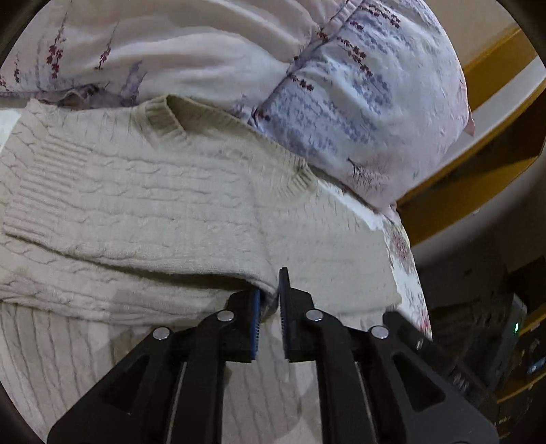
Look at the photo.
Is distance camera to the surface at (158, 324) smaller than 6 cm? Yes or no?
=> no
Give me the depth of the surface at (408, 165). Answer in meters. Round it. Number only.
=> 0.33
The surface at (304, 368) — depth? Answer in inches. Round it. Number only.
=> 6
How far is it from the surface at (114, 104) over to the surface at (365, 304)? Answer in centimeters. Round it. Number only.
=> 35
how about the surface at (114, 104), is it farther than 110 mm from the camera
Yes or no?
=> yes
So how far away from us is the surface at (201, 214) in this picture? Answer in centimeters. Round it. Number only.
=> 15
